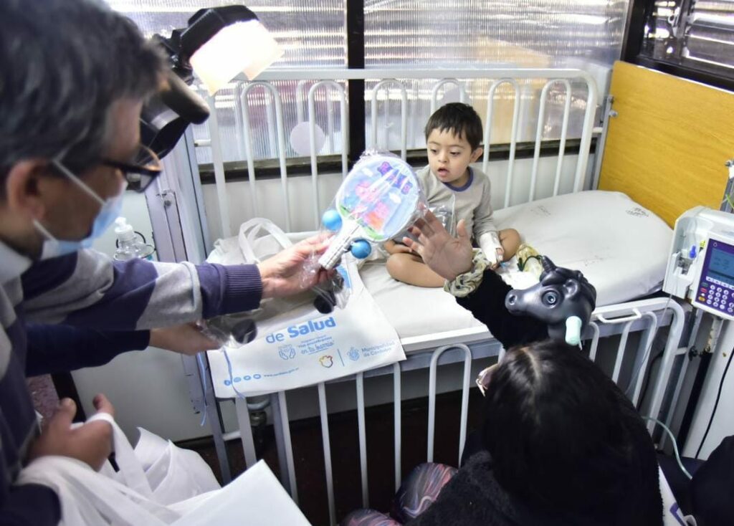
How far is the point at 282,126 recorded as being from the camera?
5.80ft

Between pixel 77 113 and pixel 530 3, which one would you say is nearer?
pixel 77 113

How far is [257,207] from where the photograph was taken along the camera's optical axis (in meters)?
1.87

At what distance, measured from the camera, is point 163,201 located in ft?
3.45

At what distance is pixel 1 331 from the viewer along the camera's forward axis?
0.64m

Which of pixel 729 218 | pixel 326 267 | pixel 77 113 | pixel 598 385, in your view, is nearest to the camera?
pixel 77 113

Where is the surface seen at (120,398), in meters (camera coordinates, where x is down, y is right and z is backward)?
(0.45, -0.83, -1.85)

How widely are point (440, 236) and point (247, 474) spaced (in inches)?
24.1

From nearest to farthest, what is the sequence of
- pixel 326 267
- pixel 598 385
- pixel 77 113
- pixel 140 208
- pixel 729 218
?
1. pixel 77 113
2. pixel 598 385
3. pixel 326 267
4. pixel 729 218
5. pixel 140 208

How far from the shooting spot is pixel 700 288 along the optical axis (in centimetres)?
139

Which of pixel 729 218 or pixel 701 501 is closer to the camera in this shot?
pixel 701 501

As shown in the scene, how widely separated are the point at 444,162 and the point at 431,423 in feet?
2.61

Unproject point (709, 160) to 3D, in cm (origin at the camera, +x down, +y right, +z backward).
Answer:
(-30, 101, -162)

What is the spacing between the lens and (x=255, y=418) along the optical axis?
5.98 feet

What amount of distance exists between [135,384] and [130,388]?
2 cm

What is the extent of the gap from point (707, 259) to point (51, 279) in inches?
55.4

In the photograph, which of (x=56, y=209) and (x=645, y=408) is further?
(x=645, y=408)

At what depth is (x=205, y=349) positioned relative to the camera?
113 cm

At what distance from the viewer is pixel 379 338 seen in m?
1.35

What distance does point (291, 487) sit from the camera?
1459 mm

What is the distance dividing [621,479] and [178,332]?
0.82m

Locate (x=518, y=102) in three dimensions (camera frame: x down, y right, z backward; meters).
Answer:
(-0.55, 0.52, -1.88)

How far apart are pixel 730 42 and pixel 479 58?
2.51ft
